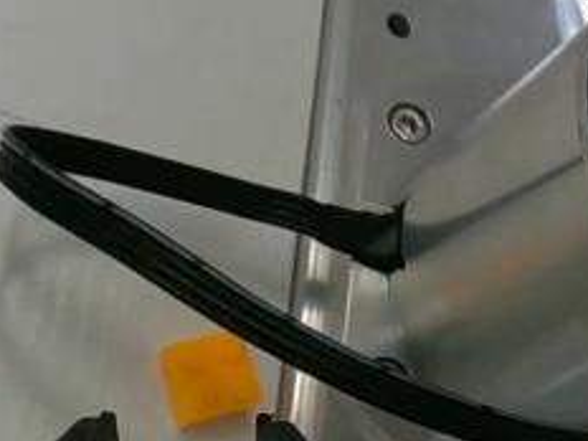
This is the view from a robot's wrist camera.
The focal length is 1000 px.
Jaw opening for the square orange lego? about 19 millimeters
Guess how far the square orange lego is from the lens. about 201 millimeters
